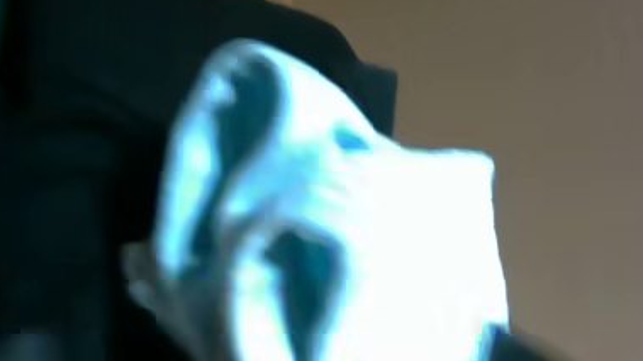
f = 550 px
From where the picture was taken, point (60, 112) is about 12.6 cm away.
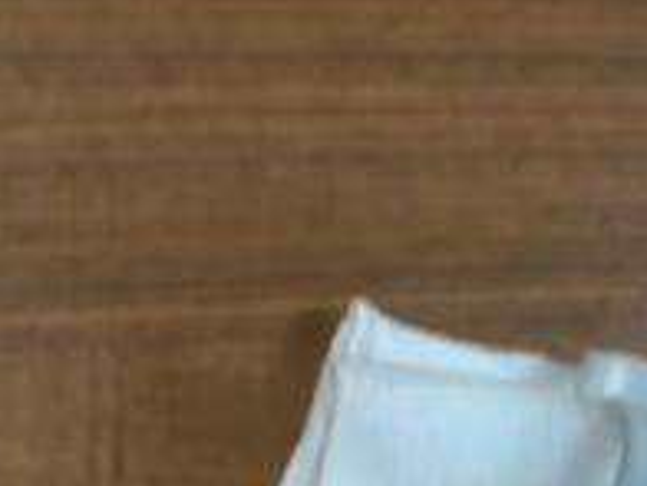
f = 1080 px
From where the picture was taken, point (249, 173) is about 15.0 cm away.
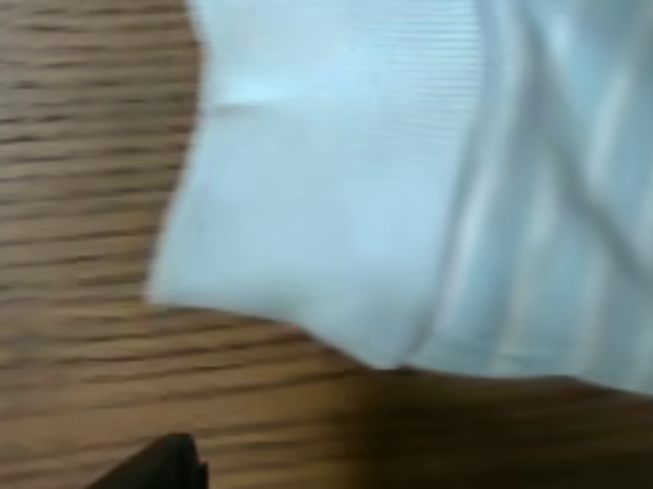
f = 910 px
From where the picture was taken, point (312, 437) is about 13.3 cm away.
